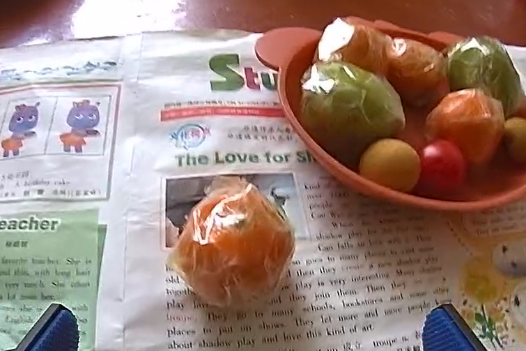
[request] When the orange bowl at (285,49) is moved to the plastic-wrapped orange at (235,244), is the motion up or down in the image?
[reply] Down
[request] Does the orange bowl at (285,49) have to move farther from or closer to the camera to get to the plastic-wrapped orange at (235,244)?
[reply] Closer
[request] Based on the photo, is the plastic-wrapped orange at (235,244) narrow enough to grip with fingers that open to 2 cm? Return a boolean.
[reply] False
